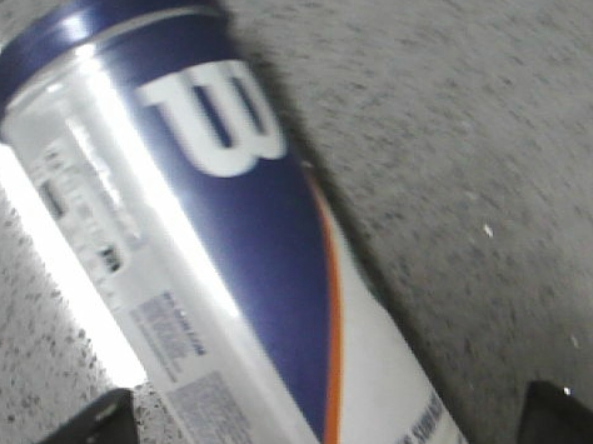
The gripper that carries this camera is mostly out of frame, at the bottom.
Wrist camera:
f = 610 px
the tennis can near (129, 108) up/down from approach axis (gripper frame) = 54 mm up
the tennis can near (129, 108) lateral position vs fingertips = 51 mm left
